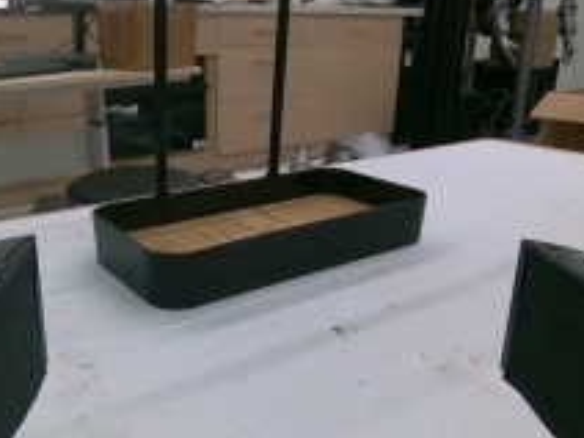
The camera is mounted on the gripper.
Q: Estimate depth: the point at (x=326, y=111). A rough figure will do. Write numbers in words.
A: Two hundred seventy-eight centimetres.
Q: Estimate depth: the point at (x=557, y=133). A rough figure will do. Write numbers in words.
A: One hundred seventy-seven centimetres.
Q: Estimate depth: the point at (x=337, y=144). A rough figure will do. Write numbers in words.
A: Two hundred seventy-four centimetres.
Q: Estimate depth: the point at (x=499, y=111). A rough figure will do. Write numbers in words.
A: Two hundred eighty-five centimetres.
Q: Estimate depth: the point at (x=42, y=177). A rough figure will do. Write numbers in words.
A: One hundred ninety-six centimetres.
